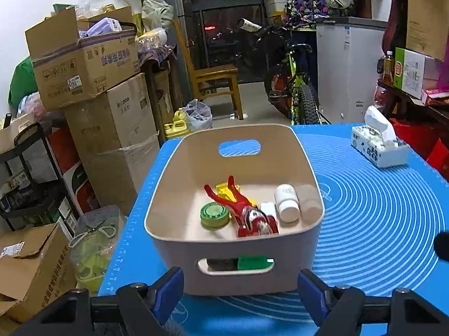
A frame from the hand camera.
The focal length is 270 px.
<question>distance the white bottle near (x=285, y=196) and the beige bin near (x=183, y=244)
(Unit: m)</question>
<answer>0.222 m</answer>
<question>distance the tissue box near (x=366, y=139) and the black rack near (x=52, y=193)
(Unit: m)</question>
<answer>1.166 m</answer>
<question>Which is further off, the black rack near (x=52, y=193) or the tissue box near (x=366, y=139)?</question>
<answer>the black rack</answer>
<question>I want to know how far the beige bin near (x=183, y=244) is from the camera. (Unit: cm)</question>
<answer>26.8 cm</answer>
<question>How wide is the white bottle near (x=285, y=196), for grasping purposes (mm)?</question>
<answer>36 mm</answer>
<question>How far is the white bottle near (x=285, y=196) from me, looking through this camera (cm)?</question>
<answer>44.0 cm</answer>
